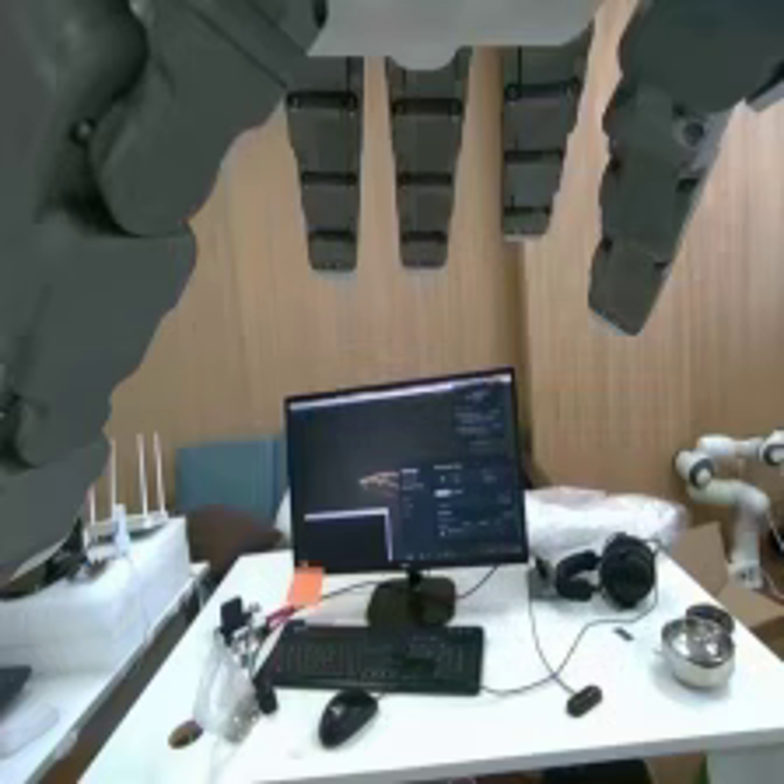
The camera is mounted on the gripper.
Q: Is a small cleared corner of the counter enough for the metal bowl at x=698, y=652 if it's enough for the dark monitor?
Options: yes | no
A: yes
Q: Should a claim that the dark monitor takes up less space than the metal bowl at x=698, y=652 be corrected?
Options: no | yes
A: yes
